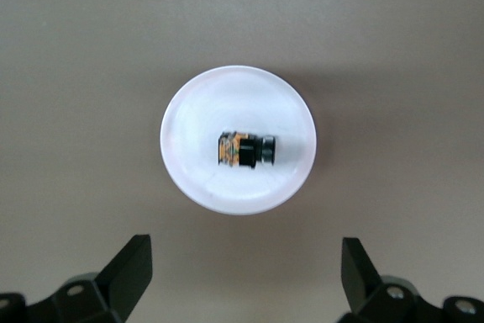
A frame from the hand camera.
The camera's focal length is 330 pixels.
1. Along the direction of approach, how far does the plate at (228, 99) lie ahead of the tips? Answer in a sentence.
Along the tool axis, the plate at (228, 99) sits beyond the tool tip by 0.234 metres.
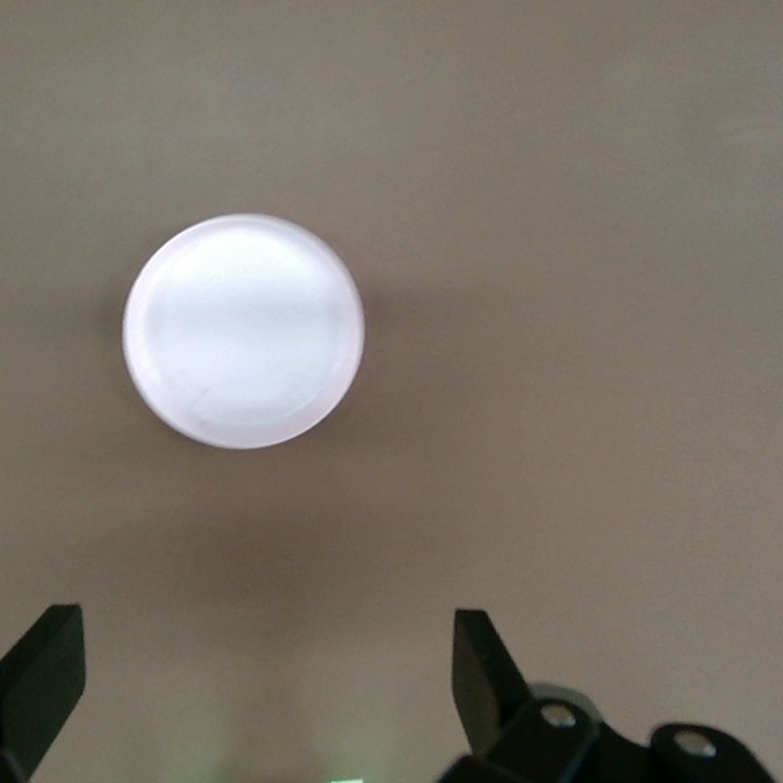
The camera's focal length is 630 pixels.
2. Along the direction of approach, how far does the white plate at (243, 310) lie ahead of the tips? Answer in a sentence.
Along the tool axis, the white plate at (243, 310) sits beyond the tool tip by 0.354 metres.
